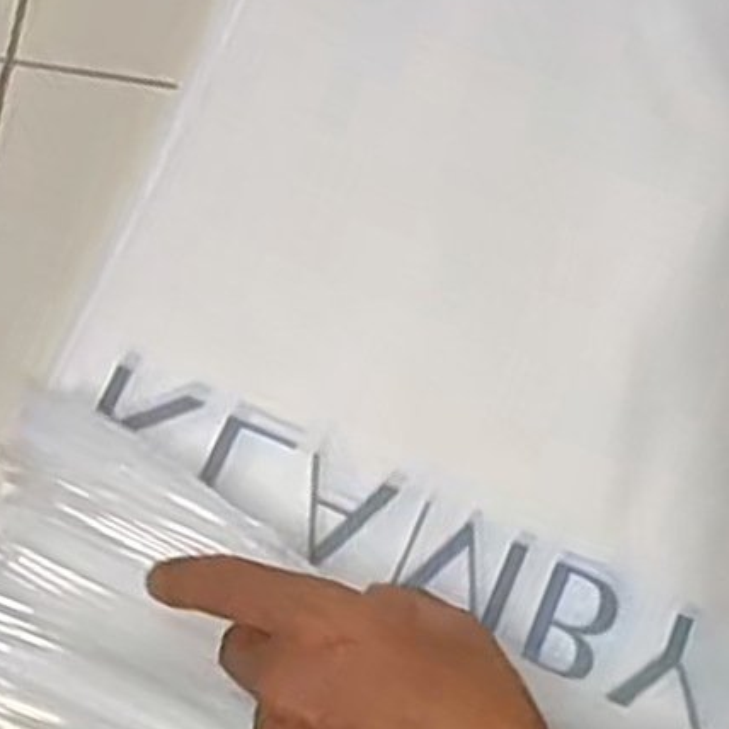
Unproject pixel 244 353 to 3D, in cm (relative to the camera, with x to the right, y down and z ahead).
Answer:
(-4.8, -0.5, 50.8)

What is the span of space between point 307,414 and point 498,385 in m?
0.077

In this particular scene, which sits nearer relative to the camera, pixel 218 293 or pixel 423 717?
pixel 423 717

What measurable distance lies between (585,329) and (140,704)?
22.5cm

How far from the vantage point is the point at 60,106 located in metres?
0.531

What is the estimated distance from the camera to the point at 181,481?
44.8cm

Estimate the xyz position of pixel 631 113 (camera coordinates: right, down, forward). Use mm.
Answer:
(112, -106, 526)

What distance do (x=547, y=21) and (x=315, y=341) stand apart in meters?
0.167

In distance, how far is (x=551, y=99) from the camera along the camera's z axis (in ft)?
1.733

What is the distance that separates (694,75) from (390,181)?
0.444 feet

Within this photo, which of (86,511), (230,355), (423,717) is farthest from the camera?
(230,355)

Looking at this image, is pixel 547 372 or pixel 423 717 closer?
pixel 423 717

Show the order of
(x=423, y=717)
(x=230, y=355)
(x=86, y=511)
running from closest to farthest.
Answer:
(x=423, y=717) → (x=86, y=511) → (x=230, y=355)

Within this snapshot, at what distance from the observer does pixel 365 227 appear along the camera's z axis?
525 mm

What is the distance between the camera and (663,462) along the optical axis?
19.70 inches

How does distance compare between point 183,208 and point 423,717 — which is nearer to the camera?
point 423,717

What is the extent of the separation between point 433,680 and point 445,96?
0.849 feet

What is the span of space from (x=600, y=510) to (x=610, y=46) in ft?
0.635

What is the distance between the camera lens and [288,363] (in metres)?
0.507

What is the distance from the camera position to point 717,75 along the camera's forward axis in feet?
1.723

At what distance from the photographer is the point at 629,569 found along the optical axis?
19.04 inches

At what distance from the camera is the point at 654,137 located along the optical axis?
0.526 meters

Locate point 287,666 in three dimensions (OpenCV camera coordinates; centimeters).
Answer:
(-2.3, 9.1, 38.5)
